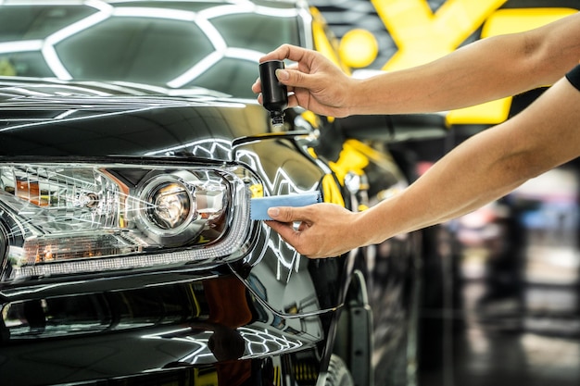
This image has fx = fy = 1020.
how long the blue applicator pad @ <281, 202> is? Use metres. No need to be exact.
0.1 m.

